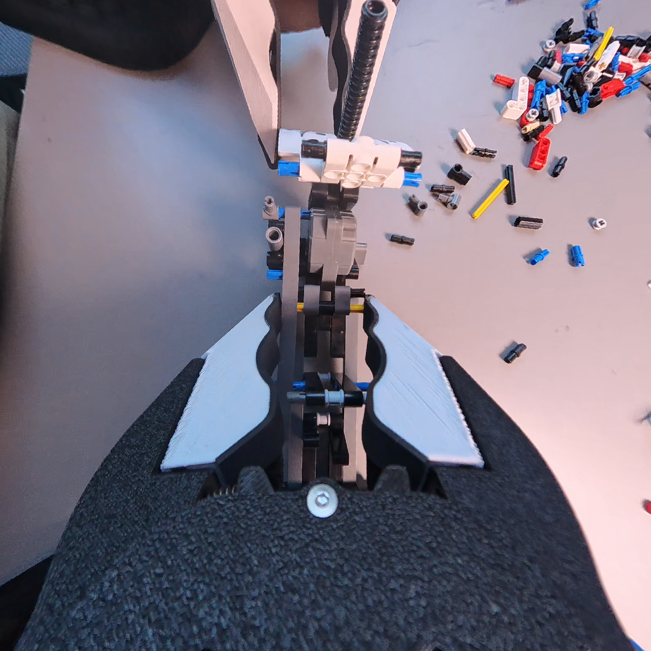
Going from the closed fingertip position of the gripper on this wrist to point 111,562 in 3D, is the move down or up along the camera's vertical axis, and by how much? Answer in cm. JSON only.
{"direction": "down", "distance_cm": 5.5}

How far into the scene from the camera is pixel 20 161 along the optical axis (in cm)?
19.7

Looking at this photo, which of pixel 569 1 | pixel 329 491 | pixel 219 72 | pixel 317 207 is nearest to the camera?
pixel 329 491

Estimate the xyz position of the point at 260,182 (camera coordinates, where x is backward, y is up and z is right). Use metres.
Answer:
(-0.200, 0.105, -0.047)

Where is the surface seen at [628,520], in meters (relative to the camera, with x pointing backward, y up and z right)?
(-0.169, -0.121, 0.188)

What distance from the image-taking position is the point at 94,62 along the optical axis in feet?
0.69

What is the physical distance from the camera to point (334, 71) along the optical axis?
145mm

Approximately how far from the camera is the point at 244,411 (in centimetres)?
7.4

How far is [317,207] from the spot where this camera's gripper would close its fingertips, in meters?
0.05

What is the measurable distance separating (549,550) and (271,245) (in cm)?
13.4

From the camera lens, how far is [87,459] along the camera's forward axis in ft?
0.55

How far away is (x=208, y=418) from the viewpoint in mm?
72

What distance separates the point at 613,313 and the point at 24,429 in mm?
395

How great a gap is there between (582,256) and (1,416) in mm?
396

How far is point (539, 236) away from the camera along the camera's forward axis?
200 millimetres

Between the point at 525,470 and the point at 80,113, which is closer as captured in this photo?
the point at 525,470

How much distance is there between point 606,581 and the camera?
163 mm

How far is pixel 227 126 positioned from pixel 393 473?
0.823ft

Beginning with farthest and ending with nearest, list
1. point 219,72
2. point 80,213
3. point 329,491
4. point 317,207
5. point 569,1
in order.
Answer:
point 569,1 > point 219,72 > point 80,213 > point 317,207 > point 329,491

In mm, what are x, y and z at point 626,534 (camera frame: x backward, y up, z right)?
(-168, -129, 185)

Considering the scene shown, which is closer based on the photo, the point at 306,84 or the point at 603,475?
the point at 603,475

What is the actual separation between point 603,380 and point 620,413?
2.3 cm

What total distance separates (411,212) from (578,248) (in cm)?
12.0

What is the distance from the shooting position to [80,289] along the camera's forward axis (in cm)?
18.4

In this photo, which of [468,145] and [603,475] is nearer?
[603,475]

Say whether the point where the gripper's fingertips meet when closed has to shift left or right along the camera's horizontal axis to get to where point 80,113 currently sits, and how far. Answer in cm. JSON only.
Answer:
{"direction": "left", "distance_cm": 18.3}

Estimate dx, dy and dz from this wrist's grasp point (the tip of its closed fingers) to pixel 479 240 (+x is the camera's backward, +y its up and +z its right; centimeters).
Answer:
(-4.6, 4.7, 11.2)
